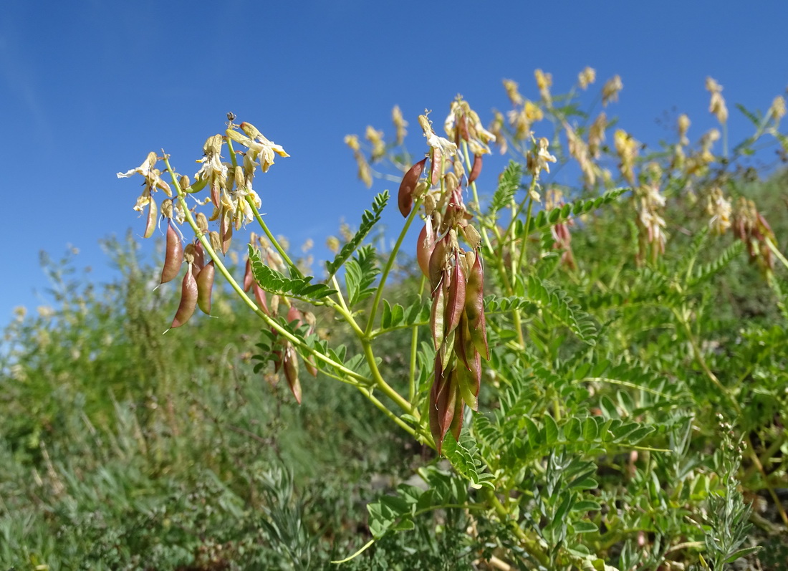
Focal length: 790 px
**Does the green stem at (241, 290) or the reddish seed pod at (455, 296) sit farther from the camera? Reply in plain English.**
the green stem

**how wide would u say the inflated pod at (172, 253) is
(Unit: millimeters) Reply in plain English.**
Around 7 millimetres across.

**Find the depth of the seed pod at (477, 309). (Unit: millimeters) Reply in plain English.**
I'd estimate 233 millimetres.

